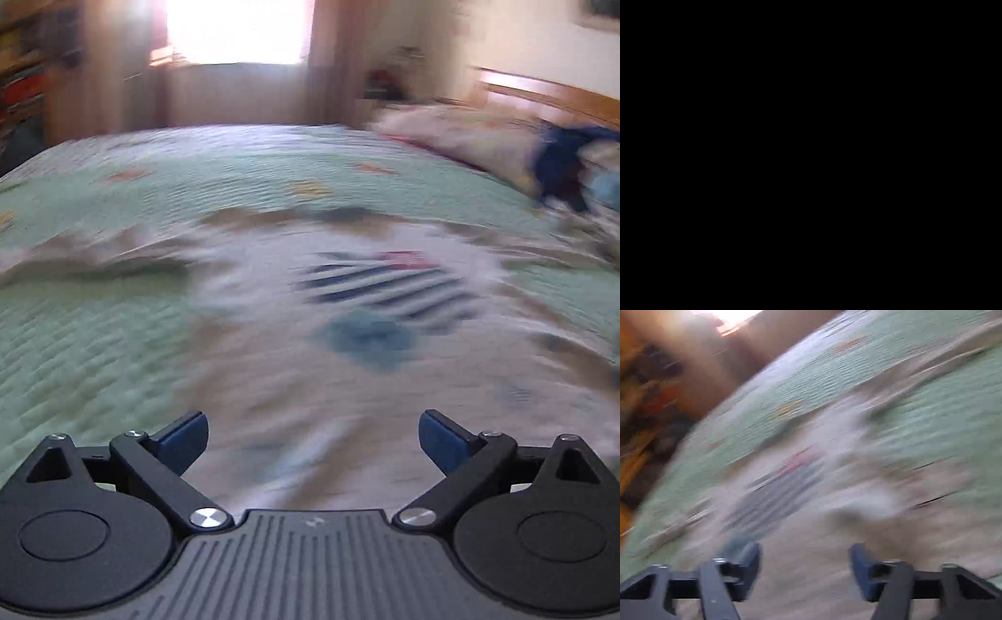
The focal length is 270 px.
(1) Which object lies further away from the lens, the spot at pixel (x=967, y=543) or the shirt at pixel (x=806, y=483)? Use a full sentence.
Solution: Of the spot at pixel (x=967, y=543) and the shirt at pixel (x=806, y=483), the one farther from the camera is the shirt at pixel (x=806, y=483).
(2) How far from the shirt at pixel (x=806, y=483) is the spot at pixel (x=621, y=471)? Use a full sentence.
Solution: The real-world distance between the spot at pixel (x=621, y=471) and the shirt at pixel (x=806, y=483) is approximately 1.96 meters.
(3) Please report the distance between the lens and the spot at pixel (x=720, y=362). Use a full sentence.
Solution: Looking through the camera, the spot at pixel (x=720, y=362) is about 2.31 meters away.
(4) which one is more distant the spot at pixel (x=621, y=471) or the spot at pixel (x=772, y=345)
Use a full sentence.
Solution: When the spot at pixel (x=621, y=471) and the spot at pixel (x=772, y=345) are compared by camera distance, the farther is the spot at pixel (x=772, y=345).
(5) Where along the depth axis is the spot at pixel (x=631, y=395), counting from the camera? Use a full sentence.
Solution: Measured from the camera, the spot at pixel (x=631, y=395) is 2.12 meters away.
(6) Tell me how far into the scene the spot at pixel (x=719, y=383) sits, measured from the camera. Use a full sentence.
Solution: Relative to the camera, the spot at pixel (x=719, y=383) sits at a depth of 2.39 meters.
